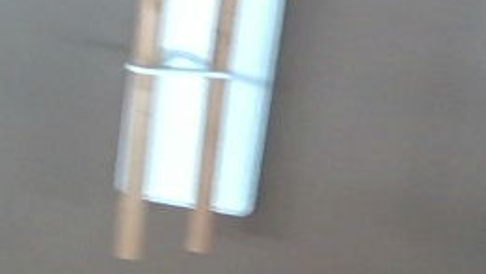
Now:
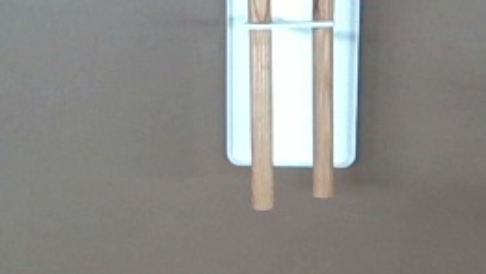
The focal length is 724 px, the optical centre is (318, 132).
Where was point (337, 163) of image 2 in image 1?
[228, 211]
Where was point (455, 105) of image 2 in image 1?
[360, 167]
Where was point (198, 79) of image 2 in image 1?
[99, 102]
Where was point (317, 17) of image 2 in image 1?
[213, 67]
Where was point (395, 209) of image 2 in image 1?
[285, 264]
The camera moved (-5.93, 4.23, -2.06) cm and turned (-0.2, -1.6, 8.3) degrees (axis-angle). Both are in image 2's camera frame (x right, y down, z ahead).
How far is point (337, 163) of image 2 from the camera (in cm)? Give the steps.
Match in image 1: (228, 211)
Lens distortion: small
With the camera's turn undone = (228, 211) rotated by (0.2, 1.6, -8.3) degrees = (261, 219)
Shift in x = 261 − 337 = -76 px
Pixels from centre = 261 − 318 = -57 px
Depth = (focal length × move right − pixels from centre × move ahead) / shift = (724 × (-5.93) − (-57) × (-2.06)) / (-76) = (-4293.32 − 117.42) / (-76) = -4410.74 / (-76) = 58.0 cm
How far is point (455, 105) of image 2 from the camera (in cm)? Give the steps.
Match in image 1: (360, 167)
Lens distortion: small
With the camera's turn undone = (360, 167) rotated by (0.2, 1.6, -8.3) degrees = (385, 157)
Shift in x = 385 − 455 = -70 px
Pixels from centre = 385 − 318 = 67 px
Depth = (focal length × move right − pixels from centre × move ahead) / shift = (724 × (-5.93) − 67 × (-2.06)) / (-70) = (-4293.32 − (-138.02)) / (-70) = -4155.3 / (-70) = 59.4 cm
